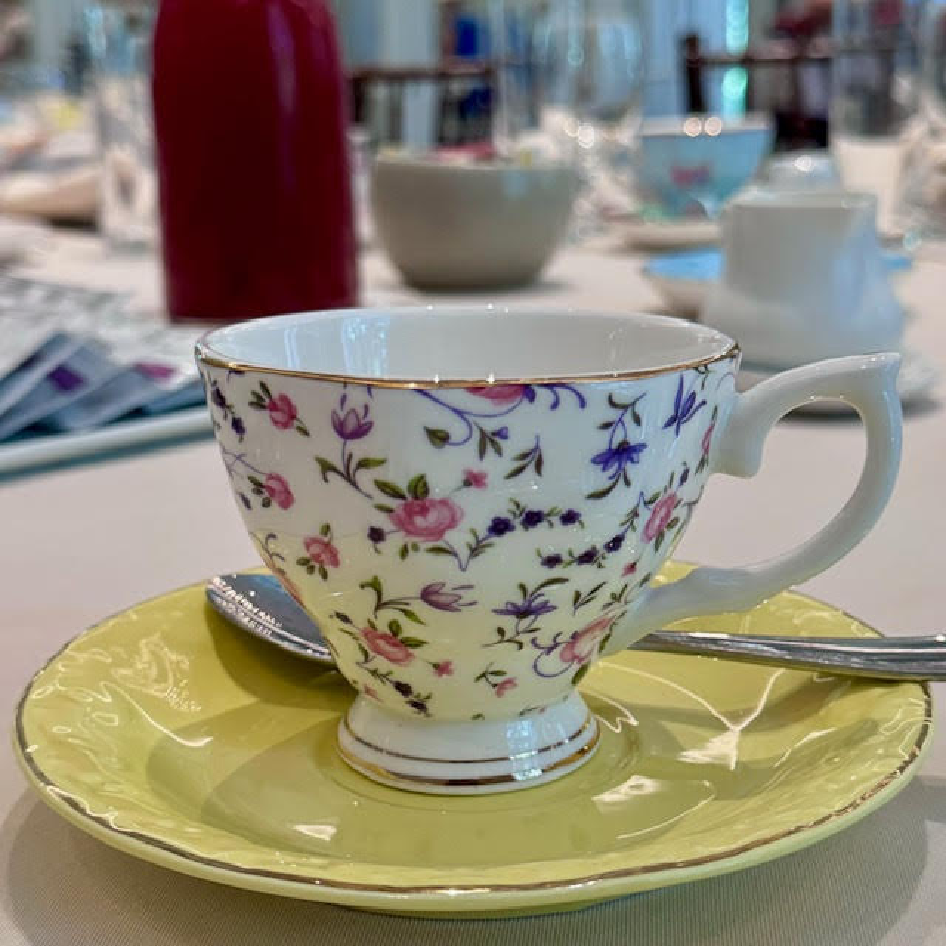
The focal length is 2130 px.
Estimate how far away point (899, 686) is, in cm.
37.1
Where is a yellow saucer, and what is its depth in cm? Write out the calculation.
Position in the image: (333, 832)
Opposite edges: (22, 759), (909, 773)
Span in pixels = sqrt((909 - 22)^2 + (773 - 759)^2) = 887 px
Real span ≈ 14.8 cm
Depth = focal length * real span / span in pixels = 2130 * 14.8 / 887 = 35.5 cm
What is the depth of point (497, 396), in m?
0.335
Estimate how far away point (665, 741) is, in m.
0.375
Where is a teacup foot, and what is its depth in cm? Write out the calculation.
Position in the image: (466, 750)
Opposite edges: (339, 750), (596, 747)
Span in pixels = sqrt((596 - 339)^2 + (750 - 747)^2) = 257 px
Real span ≈ 4.4 cm
Depth = focal length * real span / span in pixels = 2130 * 4.4 / 257 = 36.5 cm
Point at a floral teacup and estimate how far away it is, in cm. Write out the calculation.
Position in the image: (500, 509)
Opposite edges: (257, 538), (896, 456)
Span in pixels = sqrt((896 - 257)^2 + (538 - 456)^2) = 644 px
Real span ≈ 10.8 cm
Depth = focal length * real span / span in pixels = 2130 * 10.8 / 644 = 35.7 cm
